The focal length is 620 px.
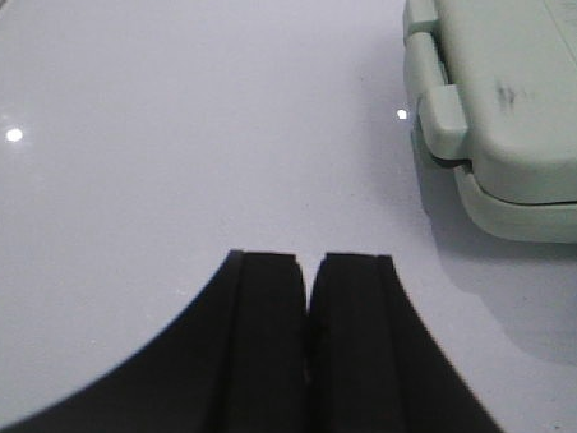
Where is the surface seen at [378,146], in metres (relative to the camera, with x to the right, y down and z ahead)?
(0.070, -0.055, 0.483)

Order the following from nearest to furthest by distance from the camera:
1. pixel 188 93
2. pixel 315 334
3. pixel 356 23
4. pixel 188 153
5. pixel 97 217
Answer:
pixel 315 334
pixel 97 217
pixel 188 153
pixel 188 93
pixel 356 23

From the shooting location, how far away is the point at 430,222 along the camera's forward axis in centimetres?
42.0

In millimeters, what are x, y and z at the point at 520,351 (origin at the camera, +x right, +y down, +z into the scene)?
(126, 73, 348)

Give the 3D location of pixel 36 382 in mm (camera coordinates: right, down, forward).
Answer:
(-137, 89, 359)

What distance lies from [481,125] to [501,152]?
2.4 cm

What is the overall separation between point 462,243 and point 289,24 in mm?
338

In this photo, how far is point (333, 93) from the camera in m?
0.540

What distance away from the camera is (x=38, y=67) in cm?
60.7

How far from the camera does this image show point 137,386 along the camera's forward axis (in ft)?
0.250

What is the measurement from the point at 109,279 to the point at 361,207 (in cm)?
17.3

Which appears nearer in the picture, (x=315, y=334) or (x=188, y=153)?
(x=315, y=334)

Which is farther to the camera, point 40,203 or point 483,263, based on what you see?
point 40,203

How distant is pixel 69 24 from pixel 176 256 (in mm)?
376

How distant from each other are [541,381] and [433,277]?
83mm

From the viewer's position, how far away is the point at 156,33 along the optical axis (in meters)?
0.641

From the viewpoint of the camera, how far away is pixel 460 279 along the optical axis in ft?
1.261

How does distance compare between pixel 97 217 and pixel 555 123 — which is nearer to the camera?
pixel 555 123

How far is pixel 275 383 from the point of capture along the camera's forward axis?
0.083 metres

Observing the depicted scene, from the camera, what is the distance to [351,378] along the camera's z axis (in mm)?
82

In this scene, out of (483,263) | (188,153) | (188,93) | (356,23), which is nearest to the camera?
(483,263)

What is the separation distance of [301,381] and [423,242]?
335 mm

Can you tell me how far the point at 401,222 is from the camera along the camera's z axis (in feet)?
1.384
